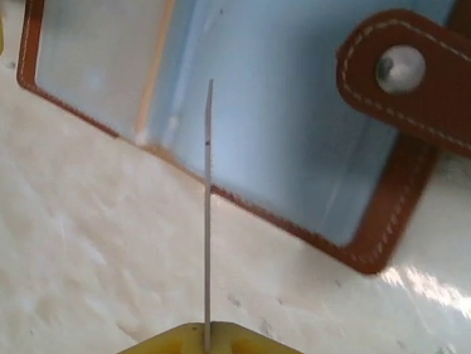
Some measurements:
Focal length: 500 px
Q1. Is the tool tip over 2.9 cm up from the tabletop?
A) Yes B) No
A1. A

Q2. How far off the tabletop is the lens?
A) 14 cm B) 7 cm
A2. A

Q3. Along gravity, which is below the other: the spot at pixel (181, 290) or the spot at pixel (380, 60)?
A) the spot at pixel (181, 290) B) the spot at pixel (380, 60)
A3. A

